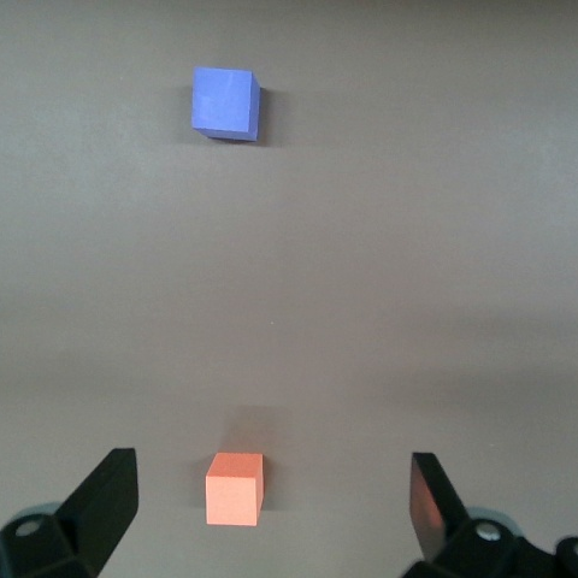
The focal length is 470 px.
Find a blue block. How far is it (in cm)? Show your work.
Pixel: (226, 95)
Edge pixels: (223, 137), (228, 70)
Span in pixels = √((228 − 223)² + (137 − 70)²) = 67 px
Physical span ≈ 6.6 cm
Depth = focal length × physical span ÷ span in pixels = 470 × 6.6 ÷ 67 = 46.3 cm
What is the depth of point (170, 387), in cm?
58.7
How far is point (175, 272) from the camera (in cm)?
56.2
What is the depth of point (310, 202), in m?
0.54
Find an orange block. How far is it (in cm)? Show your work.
Pixel: (235, 476)
Edge pixels: (234, 453), (234, 524)
Span in pixels = 524 − 453 = 71 px
Physical span ≈ 8.2 cm
Depth = focal length × physical span ÷ span in pixels = 470 × 8.2 ÷ 71 = 54.3 cm
